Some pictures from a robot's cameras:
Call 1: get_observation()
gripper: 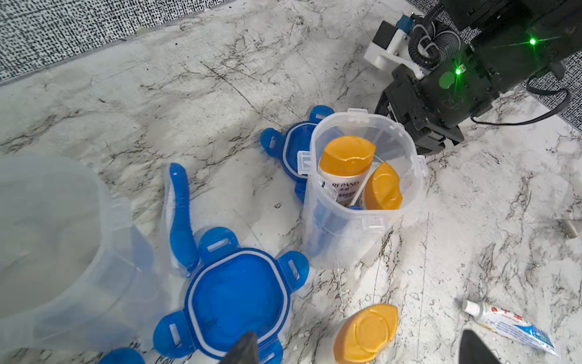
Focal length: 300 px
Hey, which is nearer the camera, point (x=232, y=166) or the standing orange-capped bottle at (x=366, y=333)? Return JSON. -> {"value": "standing orange-capped bottle at (x=366, y=333)"}
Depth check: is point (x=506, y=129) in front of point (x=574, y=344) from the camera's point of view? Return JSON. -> {"value": false}
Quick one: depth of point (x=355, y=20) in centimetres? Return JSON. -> {"value_cm": 47.8}
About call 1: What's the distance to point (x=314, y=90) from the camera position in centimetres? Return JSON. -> {"value_cm": 39.9}
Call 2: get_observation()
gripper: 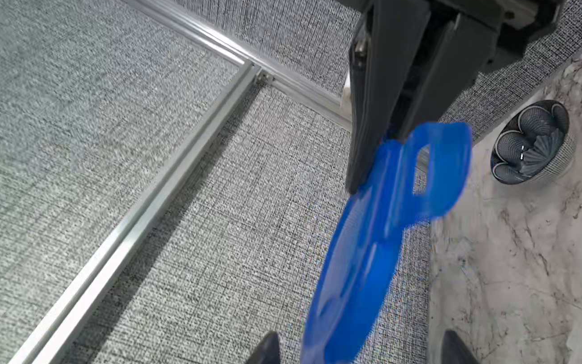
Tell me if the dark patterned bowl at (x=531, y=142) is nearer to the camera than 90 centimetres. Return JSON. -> {"value": true}
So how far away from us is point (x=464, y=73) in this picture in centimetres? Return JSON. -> {"value_cm": 10.8}
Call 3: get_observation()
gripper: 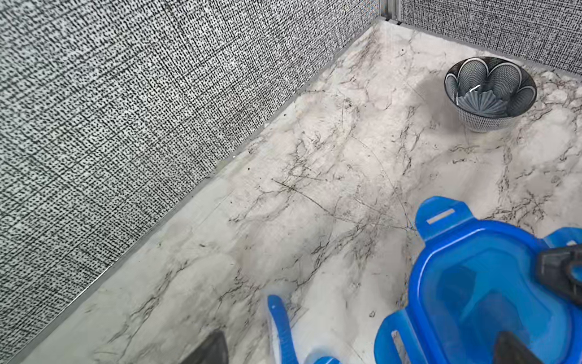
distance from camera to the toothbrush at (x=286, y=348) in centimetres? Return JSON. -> {"value_cm": 29.4}
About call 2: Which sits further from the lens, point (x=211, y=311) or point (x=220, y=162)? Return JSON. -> {"value": "point (x=220, y=162)"}
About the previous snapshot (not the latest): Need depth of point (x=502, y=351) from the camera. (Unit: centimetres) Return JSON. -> {"value_cm": 31.9}
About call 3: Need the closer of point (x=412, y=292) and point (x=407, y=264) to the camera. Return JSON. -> {"value": "point (x=412, y=292)"}
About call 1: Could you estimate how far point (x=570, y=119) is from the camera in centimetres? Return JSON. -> {"value_cm": 47.3}
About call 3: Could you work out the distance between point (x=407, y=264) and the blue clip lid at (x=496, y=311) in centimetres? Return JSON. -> {"value_cm": 17.9}
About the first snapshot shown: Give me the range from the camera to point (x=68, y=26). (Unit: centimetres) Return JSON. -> {"value_cm": 40.1}
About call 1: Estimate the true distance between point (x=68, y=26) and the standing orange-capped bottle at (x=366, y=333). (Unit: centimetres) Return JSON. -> {"value_cm": 44.8}
